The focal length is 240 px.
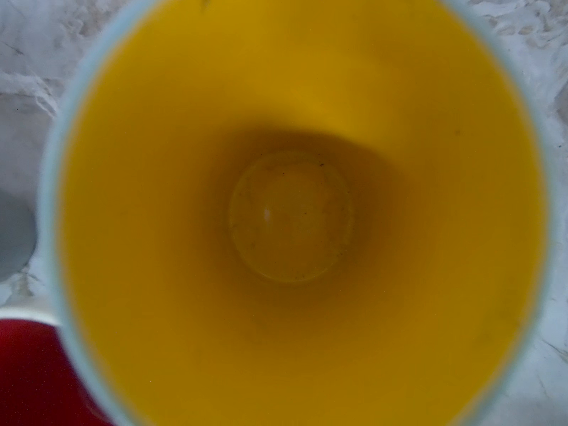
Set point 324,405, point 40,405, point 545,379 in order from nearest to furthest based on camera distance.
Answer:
point 324,405
point 40,405
point 545,379

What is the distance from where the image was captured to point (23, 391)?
0.376 ft

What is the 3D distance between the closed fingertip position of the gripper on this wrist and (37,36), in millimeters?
245

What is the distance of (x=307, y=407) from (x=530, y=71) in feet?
0.83

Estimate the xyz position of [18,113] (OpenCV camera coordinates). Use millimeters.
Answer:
(-171, -60, 163)

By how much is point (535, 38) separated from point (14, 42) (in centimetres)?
37.0

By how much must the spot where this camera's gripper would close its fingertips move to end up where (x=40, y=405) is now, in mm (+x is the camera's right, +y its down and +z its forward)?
(-120, 37, 27)

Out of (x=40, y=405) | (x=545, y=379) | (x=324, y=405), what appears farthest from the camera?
(x=545, y=379)

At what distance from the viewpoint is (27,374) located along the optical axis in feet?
0.38

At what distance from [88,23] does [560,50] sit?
34.3cm

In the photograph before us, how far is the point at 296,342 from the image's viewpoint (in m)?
0.09

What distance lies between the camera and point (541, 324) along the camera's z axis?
0.15 metres

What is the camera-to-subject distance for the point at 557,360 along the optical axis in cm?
15.0

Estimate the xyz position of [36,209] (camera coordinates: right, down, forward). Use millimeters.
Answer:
(-155, -2, 158)

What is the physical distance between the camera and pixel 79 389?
138 millimetres

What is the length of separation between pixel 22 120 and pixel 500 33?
0.34 m

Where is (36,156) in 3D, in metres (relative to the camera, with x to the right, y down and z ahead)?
(-0.158, -0.034, 0.161)

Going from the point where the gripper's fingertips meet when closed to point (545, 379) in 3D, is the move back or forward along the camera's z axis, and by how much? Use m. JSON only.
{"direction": "forward", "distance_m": 0.055}

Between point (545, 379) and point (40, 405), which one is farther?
point (545, 379)

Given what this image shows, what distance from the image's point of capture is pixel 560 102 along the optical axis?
166mm

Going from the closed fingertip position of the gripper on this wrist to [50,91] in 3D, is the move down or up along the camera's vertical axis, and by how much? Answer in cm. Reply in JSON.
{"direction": "up", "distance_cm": 12.5}

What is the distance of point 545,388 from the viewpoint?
0.488 ft

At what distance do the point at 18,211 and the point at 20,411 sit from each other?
9.8 cm

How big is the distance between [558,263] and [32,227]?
344mm

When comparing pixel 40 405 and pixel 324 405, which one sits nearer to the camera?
pixel 324 405

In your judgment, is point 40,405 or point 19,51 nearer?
point 40,405

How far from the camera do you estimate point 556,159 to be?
0.534ft
